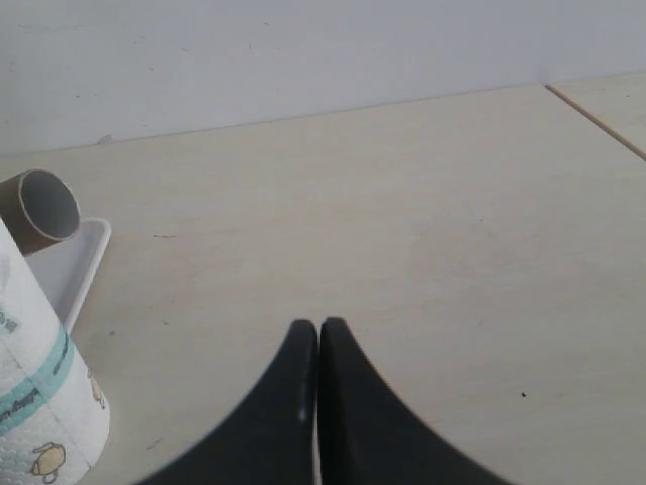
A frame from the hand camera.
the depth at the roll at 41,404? 25.6cm
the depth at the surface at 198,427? 30.5cm
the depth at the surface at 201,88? 65.8cm
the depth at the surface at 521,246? 41.2cm
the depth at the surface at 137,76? 64.0cm
